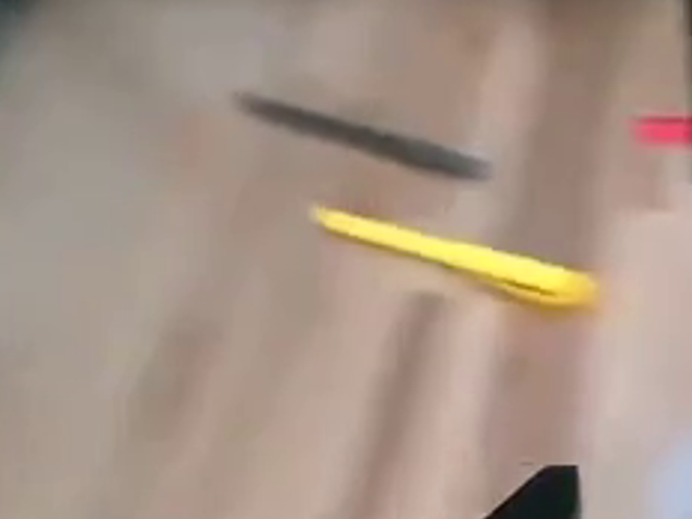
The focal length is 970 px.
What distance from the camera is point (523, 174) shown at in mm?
433

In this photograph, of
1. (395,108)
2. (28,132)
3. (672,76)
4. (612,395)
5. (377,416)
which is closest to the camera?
(612,395)

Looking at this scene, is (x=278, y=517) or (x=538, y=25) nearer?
(x=278, y=517)

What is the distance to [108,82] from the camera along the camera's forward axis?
0.585 metres

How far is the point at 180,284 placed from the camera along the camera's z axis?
0.470 metres

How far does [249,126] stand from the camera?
1.709 ft

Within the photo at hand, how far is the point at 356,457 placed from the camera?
1.246ft

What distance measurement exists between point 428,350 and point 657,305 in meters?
0.095

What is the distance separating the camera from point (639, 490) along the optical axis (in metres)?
0.324

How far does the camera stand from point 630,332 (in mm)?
364

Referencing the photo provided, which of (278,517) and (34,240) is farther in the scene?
(34,240)

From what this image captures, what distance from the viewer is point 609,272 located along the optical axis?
1.263 ft

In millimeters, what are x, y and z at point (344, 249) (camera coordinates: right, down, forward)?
(2, -4, 447)

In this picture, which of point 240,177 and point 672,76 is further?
point 240,177

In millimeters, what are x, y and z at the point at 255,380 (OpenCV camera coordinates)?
(-35, 50, 421)

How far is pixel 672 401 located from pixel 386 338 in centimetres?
12.4

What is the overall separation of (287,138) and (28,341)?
150mm

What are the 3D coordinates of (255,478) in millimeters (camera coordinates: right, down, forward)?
(-33, 86, 392)

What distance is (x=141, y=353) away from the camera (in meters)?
0.453

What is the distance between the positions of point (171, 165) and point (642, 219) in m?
0.244

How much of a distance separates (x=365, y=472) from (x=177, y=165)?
8.39 inches

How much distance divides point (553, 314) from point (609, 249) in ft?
0.126

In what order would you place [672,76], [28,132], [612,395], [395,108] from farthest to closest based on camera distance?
[28,132] > [395,108] > [672,76] > [612,395]
